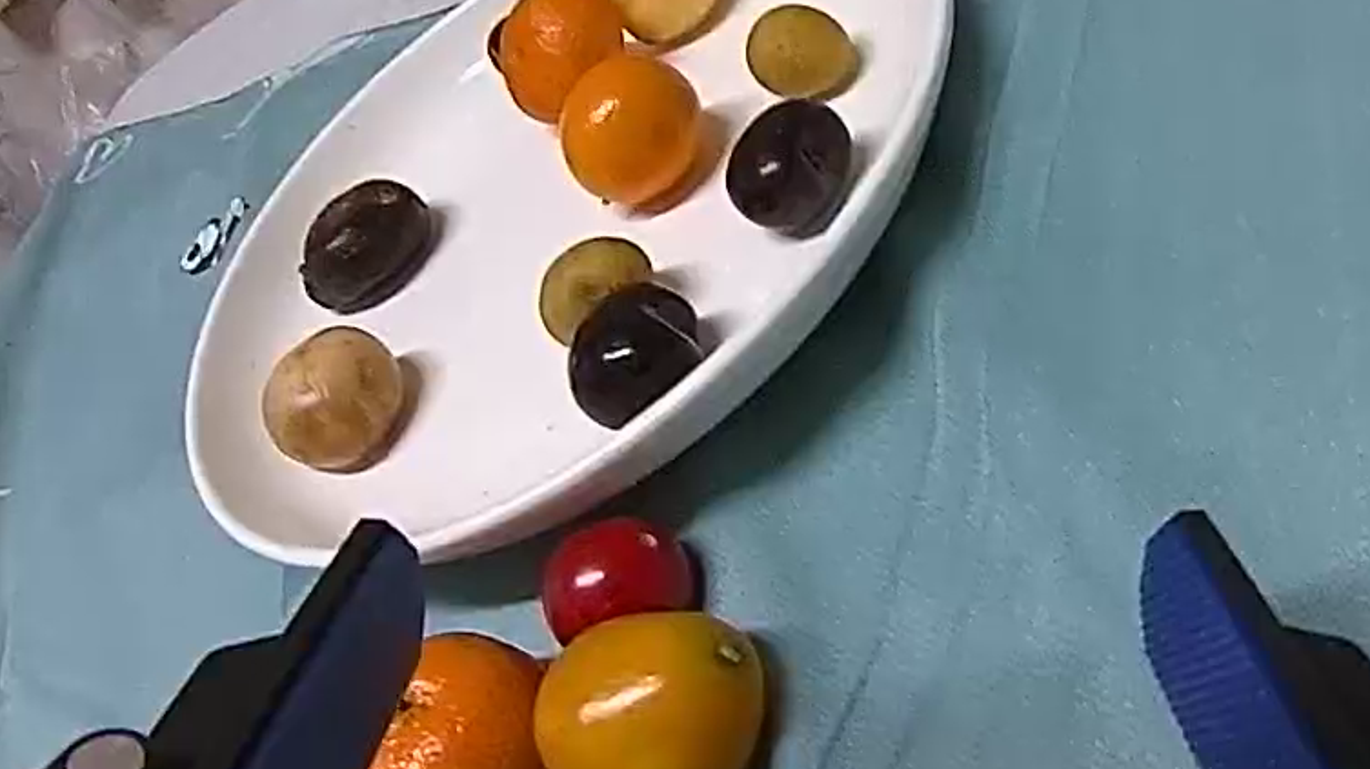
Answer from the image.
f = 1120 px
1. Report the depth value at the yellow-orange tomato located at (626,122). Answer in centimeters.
28.3 cm
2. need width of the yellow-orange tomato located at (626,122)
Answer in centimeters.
3.7 cm
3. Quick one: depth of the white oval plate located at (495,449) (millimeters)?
268 mm
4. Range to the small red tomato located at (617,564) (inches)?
8.0 in
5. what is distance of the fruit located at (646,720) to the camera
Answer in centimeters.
16.7 cm
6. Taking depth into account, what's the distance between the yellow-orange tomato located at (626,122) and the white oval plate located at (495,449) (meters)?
0.089 m
